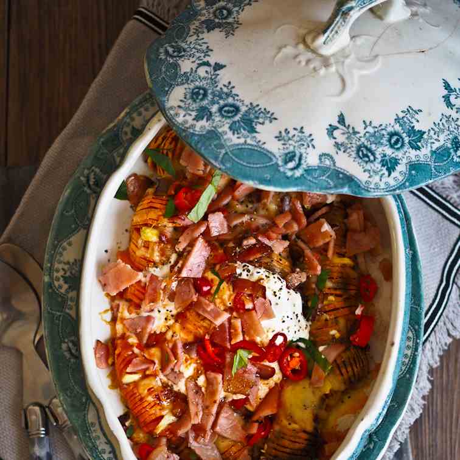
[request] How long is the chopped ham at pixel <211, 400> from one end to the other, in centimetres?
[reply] It's 4 cm long.
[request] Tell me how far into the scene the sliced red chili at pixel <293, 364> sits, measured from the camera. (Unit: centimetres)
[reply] That's 67 cm.
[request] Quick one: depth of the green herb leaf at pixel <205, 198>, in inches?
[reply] I'd estimate 26 in.
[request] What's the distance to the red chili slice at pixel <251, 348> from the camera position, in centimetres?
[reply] I'd say 66 cm.
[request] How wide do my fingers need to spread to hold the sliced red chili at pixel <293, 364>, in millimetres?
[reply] 18 mm, roughly.
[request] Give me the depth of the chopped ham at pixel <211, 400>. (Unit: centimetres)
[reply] The camera is 66 cm from the chopped ham at pixel <211, 400>.
